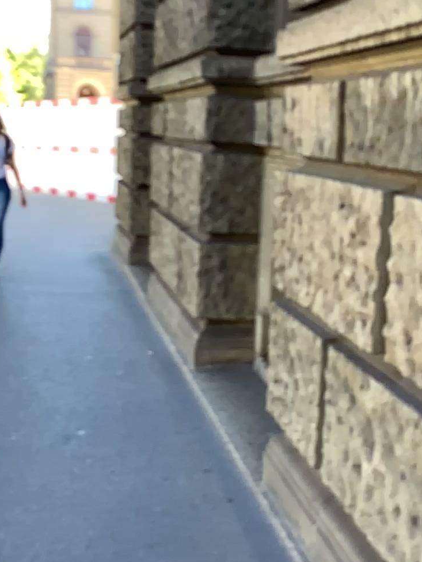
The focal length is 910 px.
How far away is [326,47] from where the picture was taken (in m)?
2.81

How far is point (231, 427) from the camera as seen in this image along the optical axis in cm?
432

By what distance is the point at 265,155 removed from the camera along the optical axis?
15.6ft

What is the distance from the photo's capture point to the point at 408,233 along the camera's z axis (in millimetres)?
2240

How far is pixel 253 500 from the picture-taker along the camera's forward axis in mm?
3543

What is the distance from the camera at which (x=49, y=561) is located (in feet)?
9.95

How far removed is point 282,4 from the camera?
4.80 metres

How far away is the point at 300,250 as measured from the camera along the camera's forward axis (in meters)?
3.12

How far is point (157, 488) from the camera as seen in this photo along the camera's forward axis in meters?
3.66
